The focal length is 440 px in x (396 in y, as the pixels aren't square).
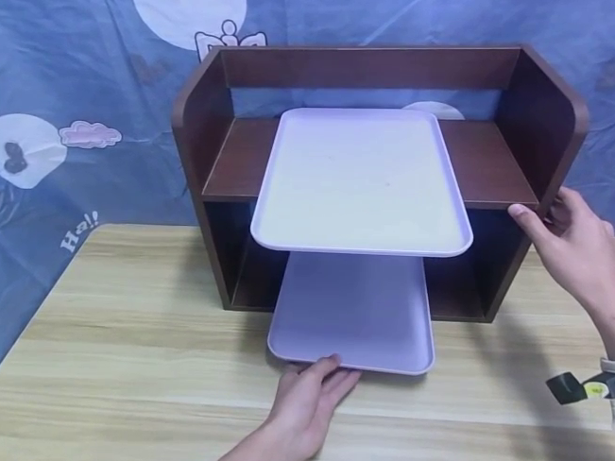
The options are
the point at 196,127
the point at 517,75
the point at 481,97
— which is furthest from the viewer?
the point at 481,97

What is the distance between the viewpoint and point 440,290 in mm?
690

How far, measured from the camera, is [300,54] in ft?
1.826

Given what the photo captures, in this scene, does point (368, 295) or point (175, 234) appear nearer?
point (368, 295)

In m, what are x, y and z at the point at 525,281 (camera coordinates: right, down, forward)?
(0.349, 0.090, 0.720)

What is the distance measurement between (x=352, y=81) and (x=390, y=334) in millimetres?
389

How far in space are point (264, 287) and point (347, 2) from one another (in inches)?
18.28

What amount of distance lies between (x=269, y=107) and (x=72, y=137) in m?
0.310

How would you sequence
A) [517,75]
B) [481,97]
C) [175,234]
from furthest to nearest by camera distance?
1. [175,234]
2. [481,97]
3. [517,75]

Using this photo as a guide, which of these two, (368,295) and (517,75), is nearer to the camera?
(517,75)

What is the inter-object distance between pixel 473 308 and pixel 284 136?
39.7 centimetres

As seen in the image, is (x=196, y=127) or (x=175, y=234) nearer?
(x=196, y=127)

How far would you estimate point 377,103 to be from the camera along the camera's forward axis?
0.626 metres

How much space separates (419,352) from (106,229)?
610 mm

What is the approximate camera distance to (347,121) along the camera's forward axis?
23.86 inches

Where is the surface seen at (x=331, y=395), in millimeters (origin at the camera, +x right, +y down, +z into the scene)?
(29, 222, 552)

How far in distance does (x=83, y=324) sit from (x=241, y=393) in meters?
0.274

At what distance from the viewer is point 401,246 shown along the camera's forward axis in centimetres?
43.2

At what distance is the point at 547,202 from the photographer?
1.562 feet

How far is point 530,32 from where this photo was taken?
1.685 ft

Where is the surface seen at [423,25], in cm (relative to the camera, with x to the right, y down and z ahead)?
(14.4, -28.2, 52.4)

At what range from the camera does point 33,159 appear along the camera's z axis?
25.62 inches

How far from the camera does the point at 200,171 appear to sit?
50.7 cm
